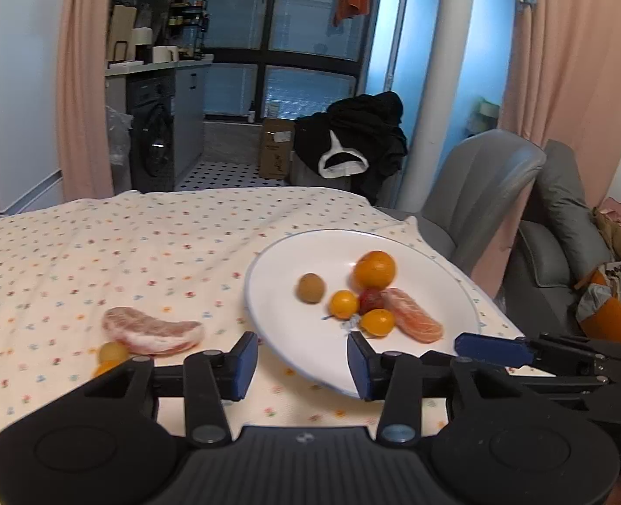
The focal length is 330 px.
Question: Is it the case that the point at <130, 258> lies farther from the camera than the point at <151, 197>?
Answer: no

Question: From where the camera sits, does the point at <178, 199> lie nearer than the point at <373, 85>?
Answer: yes

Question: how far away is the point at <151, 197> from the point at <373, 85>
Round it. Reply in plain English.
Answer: About 204 cm, straight-line.

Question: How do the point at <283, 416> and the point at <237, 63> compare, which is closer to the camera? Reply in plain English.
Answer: The point at <283, 416> is closer to the camera.

